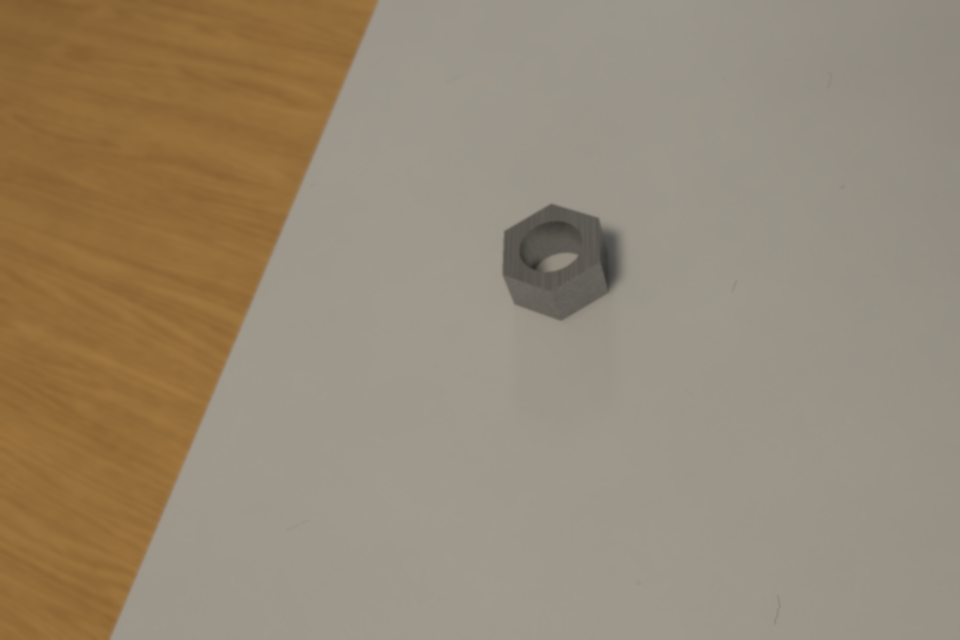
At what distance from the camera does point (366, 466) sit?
0.697 ft

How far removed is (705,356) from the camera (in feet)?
0.679

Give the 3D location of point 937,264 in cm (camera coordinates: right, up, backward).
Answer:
(8.4, 1.0, -20.5)

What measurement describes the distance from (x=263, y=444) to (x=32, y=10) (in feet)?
2.518

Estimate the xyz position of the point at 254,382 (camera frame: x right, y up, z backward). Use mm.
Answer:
(-47, -13, -232)

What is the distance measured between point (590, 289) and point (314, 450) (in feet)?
0.204

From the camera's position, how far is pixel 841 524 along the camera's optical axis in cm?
18.2

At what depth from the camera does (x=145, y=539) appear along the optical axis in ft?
1.817

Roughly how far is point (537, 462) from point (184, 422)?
423 mm

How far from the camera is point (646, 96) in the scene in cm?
25.0

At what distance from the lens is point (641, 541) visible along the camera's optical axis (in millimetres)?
189

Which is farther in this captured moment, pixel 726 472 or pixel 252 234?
pixel 252 234

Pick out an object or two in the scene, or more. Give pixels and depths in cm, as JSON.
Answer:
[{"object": "nut", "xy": [550, 241], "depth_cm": 22.7}]

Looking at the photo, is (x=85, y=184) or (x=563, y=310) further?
(x=85, y=184)

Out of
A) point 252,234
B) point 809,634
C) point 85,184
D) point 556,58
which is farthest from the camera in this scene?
point 85,184

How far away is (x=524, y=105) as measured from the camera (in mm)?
259

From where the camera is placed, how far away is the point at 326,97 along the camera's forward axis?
0.716 meters

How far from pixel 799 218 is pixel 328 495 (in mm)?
106
